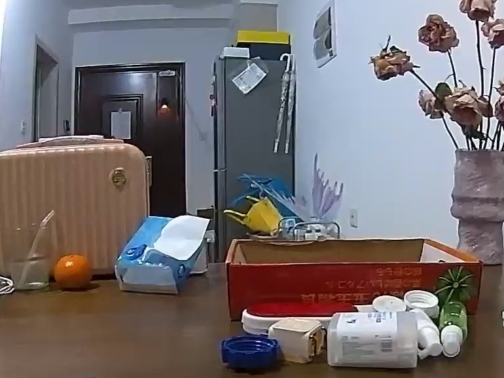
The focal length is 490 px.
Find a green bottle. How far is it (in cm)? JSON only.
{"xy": [451, 318], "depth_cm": 50.3}
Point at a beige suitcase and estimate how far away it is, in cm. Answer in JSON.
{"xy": [65, 206], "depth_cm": 79.3}
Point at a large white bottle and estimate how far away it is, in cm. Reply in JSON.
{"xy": [370, 340], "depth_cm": 42.7}
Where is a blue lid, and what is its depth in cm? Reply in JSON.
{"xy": [249, 351], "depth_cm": 43.9}
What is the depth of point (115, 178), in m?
0.809
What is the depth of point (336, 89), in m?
2.506
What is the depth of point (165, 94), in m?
4.867
